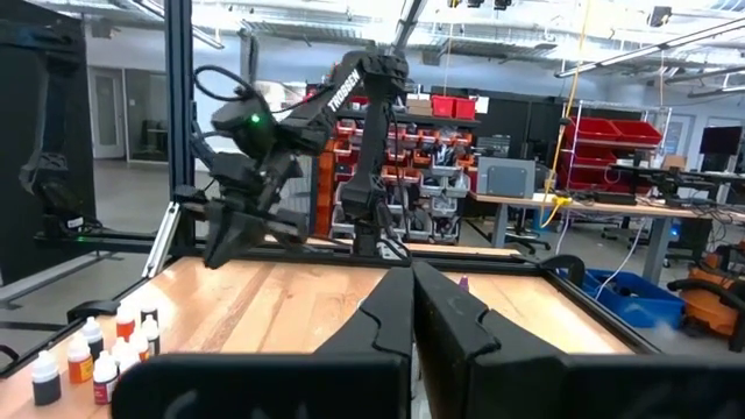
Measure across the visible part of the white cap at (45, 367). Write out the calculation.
Physical size ≈ 2.7 cm
Edge pixels: (45, 350), (45, 381)
Size in the image = 381 - 350 = 31 px
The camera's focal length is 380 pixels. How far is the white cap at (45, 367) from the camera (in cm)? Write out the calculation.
Depth = focal length × physical size / size in the image = 380 × 2.7 / 31 = 33.1 cm
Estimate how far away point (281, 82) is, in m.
4.873
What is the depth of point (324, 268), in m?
0.730
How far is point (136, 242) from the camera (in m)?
0.742
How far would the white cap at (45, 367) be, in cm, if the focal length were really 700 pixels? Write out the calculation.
Depth = focal length × physical size / size in the image = 700 × 2.7 / 31 = 61.0 cm
